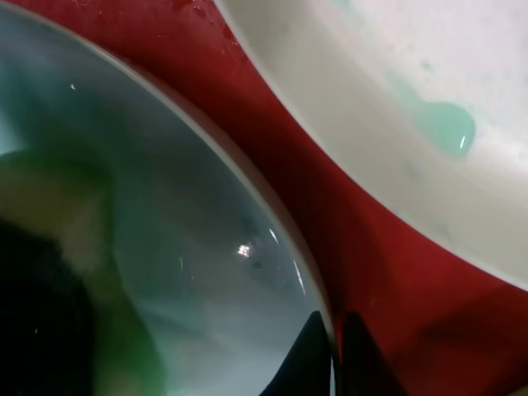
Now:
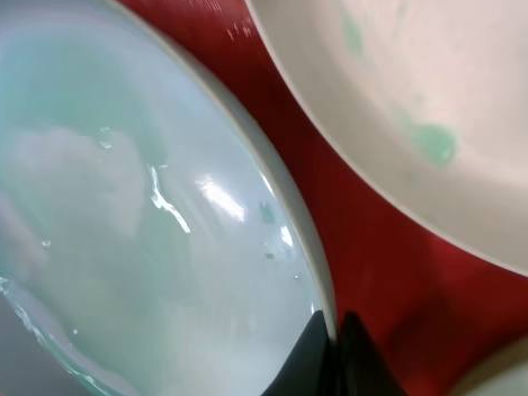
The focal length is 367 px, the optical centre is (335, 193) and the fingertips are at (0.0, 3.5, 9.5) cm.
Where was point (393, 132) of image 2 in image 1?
[398, 113]
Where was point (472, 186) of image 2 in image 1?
[497, 181]
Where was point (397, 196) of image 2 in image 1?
[396, 201]
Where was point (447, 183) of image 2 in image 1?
[465, 182]
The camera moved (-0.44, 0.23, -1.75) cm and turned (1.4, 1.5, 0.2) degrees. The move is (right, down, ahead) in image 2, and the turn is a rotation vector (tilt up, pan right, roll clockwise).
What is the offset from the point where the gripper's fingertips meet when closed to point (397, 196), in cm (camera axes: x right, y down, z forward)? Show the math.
Match in image 1: (396, 201)
Lens distortion: small
Corrected for the turn = (396, 201) rotated by (-1.4, -1.5, -0.2) degrees = (386, 210)
Shift in y = 210 - 196 = 14 px
Pixels from centre = 210 - 193 = 17 px
Depth = (focal length * move down - pixels from centre * move ahead) / shift = (367 * 0.23 - 17 * (-1.75)) / 14 = (84.41 - (-29.75)) / 14 = 114.16 / 14 = 8.2 cm
Right of the camera = (x - centre x) * depth / focal length = (397 - 335) * 8.2 / 367 = 1.4 cm
Down from the camera = (y - centre y) * depth / focal length = (196 - 193) * 8.2 / 367 = 0.1 cm
Offset = (right, down, depth) - fingertips = (1.4, 0.1, 8.2) - (0.0, 3.5, 9.5) = (1.4, -3.4, -1.3) cm
If I closed now, would that point be between the fingertips? no
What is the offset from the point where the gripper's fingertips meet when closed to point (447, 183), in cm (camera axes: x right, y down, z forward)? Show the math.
Match in image 1: (465, 182)
Lens distortion: small
Corrected for the turn = (465, 182) rotated by (-1.4, -1.5, -0.2) degrees = (454, 191)
Shift in y = 191 - 183 = 8 px, too small to triangulate
Estimated depth ~ 9.0 cm
Right of the camera = (x - centre x) * depth / focal length = (447 - 335) * 9.0 / 367 = 2.7 cm
Down from the camera = (y - centre y) * depth / focal length = (183 - 193) * 9.0 / 367 = -0.2 cm
Offset = (right, down, depth) - fingertips = (2.7, -0.2, 9.0) - (0.0, 3.5, 9.5) = (2.7, -3.7, -0.5) cm
If I closed now, would that point be between the fingertips? no
